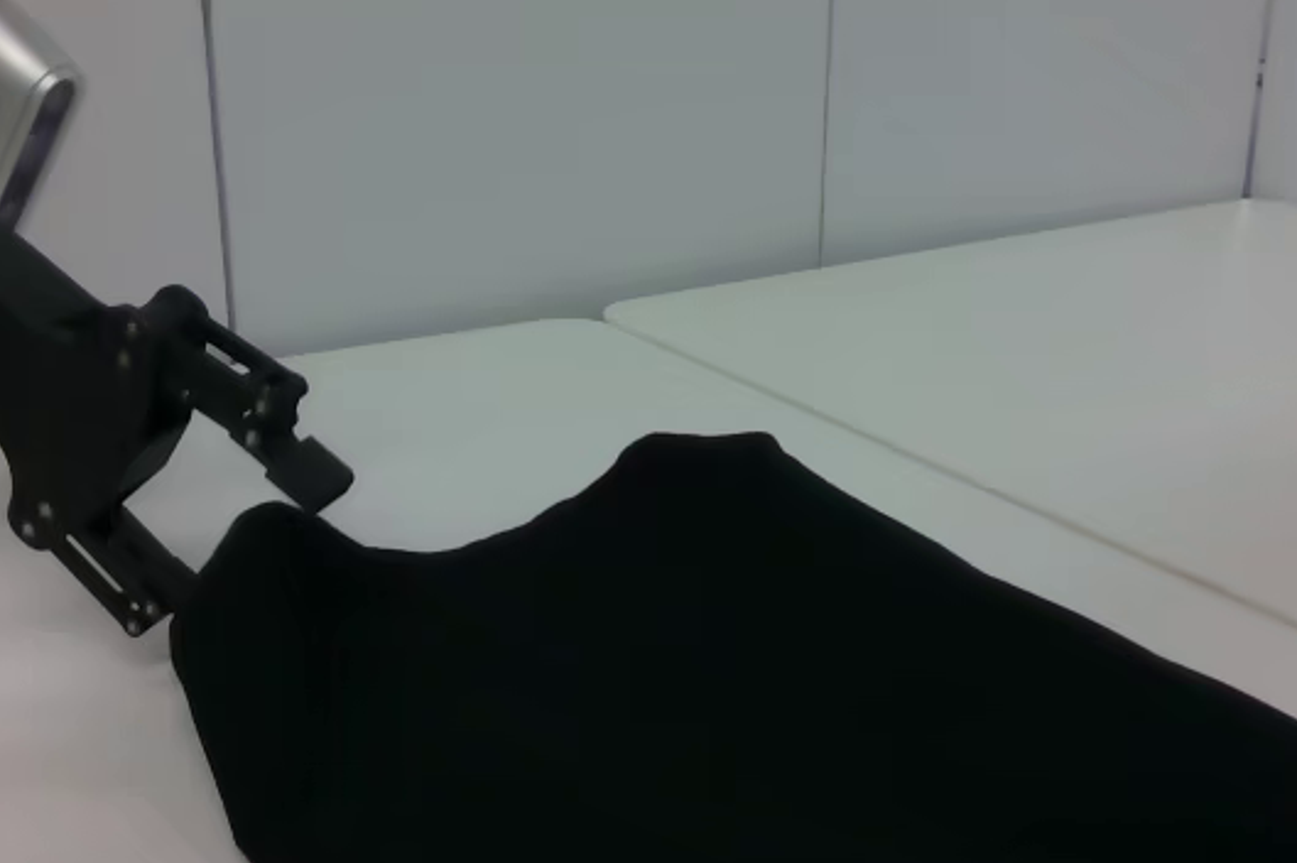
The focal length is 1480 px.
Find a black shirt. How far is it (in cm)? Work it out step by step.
Location: (775, 687)
Opposite edges: (172, 657), (1156, 657)
Size in the image = 1156 − 172 = 984 px
True size ≈ 29.7 cm
Depth = focal length × true size ÷ size in the image = 1480 × 29.7 ÷ 984 = 44.7 cm
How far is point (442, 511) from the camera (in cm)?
57.5
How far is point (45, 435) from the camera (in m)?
0.450
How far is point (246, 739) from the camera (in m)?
0.408
